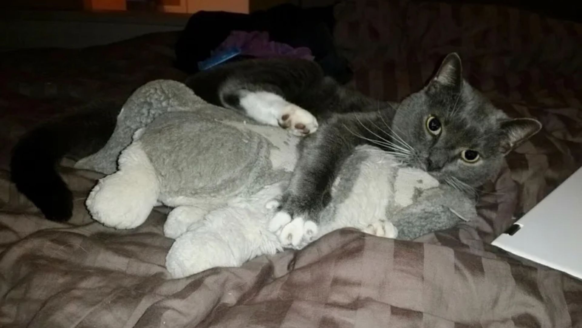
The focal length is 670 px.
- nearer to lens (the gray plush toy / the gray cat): The gray plush toy
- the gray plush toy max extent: 35 cm
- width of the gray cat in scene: 15 cm
